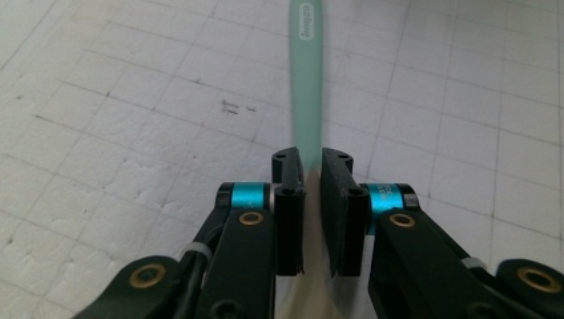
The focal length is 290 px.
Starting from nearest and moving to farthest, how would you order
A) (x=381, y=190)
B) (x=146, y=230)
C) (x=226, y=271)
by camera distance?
(x=226, y=271) → (x=381, y=190) → (x=146, y=230)

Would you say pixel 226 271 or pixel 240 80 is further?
pixel 240 80

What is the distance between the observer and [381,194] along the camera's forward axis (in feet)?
0.247

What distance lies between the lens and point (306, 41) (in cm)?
13.5

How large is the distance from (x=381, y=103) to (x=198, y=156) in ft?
0.263

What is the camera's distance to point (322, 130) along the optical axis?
11.4 centimetres

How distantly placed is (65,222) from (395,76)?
14.7cm

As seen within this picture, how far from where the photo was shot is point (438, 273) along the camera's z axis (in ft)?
0.171

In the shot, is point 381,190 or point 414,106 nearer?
point 381,190

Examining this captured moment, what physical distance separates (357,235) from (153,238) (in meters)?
0.073

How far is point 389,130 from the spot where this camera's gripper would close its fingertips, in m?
0.039

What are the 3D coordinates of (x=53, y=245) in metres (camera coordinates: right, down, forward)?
(-0.082, 0.032, 0.103)

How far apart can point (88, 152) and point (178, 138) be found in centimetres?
3.7

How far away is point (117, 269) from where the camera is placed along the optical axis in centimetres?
10.0

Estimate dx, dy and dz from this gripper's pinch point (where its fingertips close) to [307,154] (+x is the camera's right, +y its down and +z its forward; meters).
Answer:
(-0.001, -0.008, -0.012)

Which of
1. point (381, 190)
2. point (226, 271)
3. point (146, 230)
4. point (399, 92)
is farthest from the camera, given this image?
point (399, 92)

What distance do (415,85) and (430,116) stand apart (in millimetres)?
16

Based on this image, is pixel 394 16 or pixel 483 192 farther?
pixel 394 16

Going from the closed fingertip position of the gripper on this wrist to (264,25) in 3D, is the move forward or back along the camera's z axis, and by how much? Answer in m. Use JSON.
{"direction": "forward", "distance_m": 0.029}

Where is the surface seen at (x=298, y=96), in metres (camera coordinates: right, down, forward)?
(0.008, -0.027, 0.125)

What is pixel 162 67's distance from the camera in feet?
0.437

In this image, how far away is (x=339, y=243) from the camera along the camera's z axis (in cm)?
7.6

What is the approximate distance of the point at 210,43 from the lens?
0.138 meters

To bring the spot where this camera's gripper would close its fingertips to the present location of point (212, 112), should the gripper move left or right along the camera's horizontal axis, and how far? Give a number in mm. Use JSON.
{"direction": "left", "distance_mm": 40}

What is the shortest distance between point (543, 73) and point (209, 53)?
0.153m

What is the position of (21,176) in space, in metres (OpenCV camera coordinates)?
(-0.103, 0.007, 0.114)

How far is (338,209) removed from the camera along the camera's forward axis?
75 millimetres
